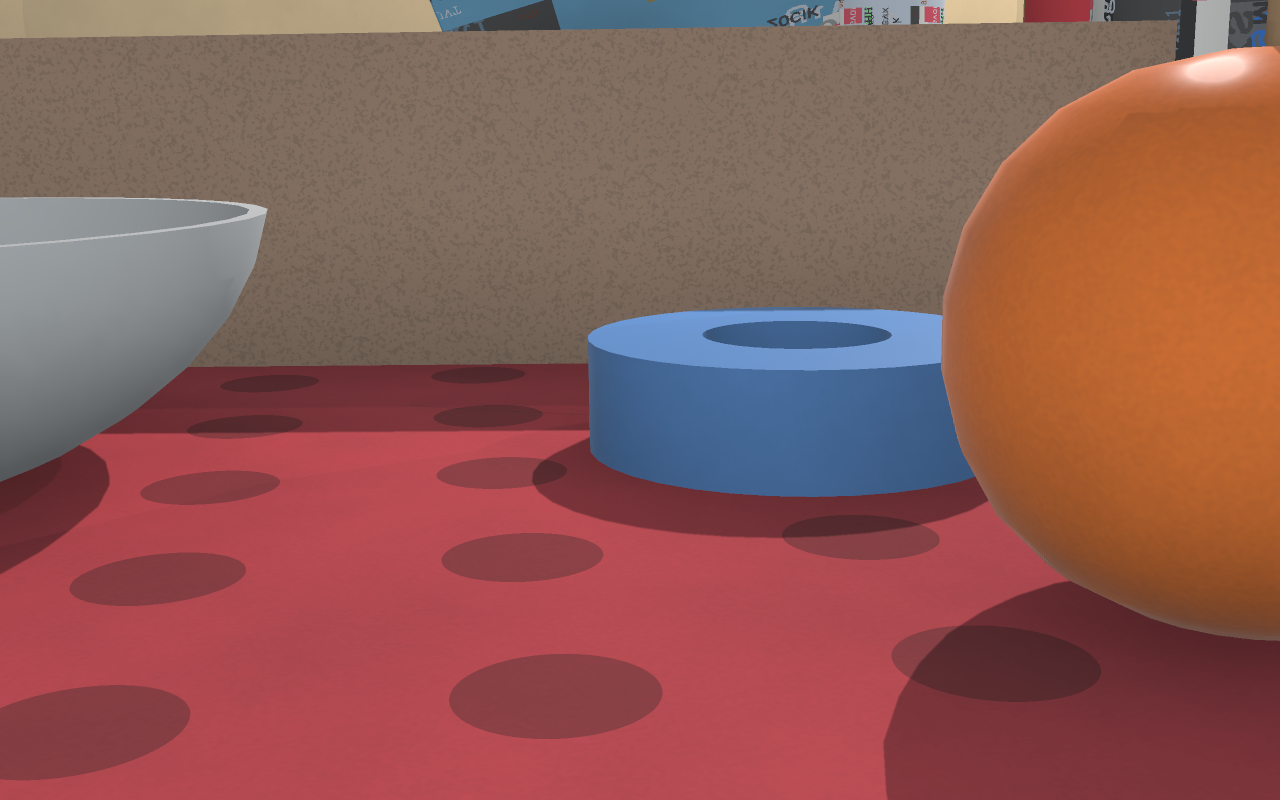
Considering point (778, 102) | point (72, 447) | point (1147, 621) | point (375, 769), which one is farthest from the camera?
point (778, 102)

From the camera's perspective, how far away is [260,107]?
317 mm

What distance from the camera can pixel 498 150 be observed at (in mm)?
317

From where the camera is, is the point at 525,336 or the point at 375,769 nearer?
the point at 375,769

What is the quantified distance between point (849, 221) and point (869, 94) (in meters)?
0.03

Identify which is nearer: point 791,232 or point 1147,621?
point 1147,621

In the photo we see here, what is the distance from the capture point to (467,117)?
31.6 centimetres

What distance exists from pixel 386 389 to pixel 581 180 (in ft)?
0.21

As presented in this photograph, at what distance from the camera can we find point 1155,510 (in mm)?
130

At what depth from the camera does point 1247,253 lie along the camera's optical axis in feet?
0.40

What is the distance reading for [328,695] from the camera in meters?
0.14

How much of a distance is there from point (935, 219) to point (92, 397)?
19.2 centimetres

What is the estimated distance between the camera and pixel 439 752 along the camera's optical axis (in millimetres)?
125

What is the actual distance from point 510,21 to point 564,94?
11.64 inches

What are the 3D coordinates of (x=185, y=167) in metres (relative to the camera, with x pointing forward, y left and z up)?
(0.320, 0.103, 0.053)

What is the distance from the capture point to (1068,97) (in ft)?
1.02

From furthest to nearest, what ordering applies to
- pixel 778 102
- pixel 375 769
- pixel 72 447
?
1. pixel 778 102
2. pixel 72 447
3. pixel 375 769

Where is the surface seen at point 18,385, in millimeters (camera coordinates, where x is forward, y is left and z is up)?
(181, 80, 2)

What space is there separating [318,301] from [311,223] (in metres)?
0.02

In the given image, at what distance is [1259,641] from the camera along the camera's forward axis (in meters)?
0.15

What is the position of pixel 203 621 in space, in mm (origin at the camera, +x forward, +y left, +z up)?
(159, 49, -25)

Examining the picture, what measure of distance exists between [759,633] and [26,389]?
0.10 meters

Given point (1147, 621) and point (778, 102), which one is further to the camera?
point (778, 102)
